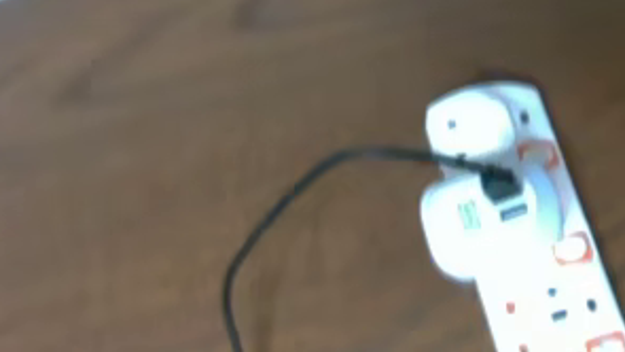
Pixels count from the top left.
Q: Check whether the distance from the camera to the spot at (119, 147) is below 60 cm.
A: yep
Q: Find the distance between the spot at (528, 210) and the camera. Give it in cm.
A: 32.2 cm
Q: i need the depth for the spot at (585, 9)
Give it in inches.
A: 15.9 in
